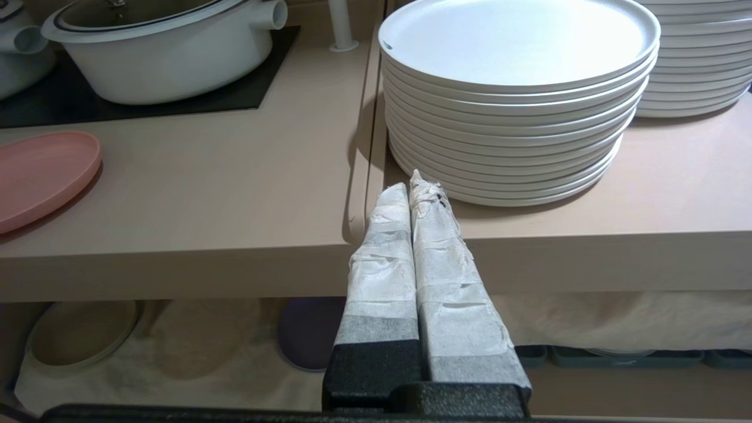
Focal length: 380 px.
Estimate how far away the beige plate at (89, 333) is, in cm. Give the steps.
Physical size ≈ 21.5 cm
Opposite edges: (31, 335), (131, 332)
Apparent size = √((131 − 31)² + (335 − 332)²) = 100 px
Distance from the camera = focal length × physical size / apparent size = 380 × 21.5 / 100 = 81.7 cm
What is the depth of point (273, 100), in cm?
56.0
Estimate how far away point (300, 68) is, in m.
0.63
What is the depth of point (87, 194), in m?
0.44
